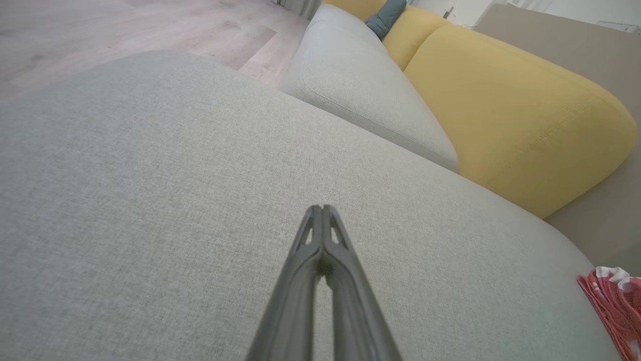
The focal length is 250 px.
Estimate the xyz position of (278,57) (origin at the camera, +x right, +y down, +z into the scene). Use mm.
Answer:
(-290, -918, 1665)

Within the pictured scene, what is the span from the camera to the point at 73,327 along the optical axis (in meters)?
0.12

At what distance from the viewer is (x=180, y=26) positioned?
131.1cm

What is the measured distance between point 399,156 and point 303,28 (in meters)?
2.85

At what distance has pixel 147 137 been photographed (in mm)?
223

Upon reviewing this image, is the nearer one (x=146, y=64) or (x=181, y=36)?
(x=146, y=64)

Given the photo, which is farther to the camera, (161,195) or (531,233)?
(531,233)

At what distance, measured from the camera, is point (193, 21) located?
1.44 metres

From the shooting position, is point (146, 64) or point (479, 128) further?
point (479, 128)

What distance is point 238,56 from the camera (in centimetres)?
137.6

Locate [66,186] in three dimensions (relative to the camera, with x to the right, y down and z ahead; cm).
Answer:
(-18.0, -0.3, 16.5)

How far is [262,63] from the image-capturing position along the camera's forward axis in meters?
1.47

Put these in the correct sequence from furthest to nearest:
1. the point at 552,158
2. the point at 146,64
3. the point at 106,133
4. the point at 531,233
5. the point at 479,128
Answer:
the point at 479,128 > the point at 552,158 > the point at 531,233 > the point at 146,64 > the point at 106,133

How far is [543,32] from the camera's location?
1.04 m

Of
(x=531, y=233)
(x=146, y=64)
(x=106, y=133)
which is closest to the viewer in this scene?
(x=106, y=133)

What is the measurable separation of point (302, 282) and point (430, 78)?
1362mm

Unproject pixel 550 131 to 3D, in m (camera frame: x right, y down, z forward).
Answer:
(0.573, -0.148, 0.587)

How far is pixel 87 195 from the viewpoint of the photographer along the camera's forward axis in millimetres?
167

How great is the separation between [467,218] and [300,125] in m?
0.29

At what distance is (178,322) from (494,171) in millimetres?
806

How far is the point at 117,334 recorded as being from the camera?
130 millimetres

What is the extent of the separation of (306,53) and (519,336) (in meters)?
0.87

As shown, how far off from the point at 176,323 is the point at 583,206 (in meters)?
1.04
